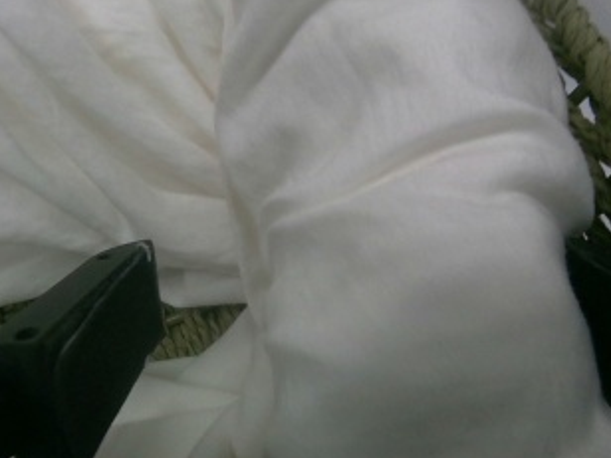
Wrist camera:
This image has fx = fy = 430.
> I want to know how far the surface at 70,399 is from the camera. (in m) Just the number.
0.063
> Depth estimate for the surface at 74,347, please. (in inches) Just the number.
2.5
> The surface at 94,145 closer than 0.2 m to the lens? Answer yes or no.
Yes.
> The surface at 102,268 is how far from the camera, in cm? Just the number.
8.0
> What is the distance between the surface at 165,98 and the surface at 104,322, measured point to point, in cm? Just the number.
6.5
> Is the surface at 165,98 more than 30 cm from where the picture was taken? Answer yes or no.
No.
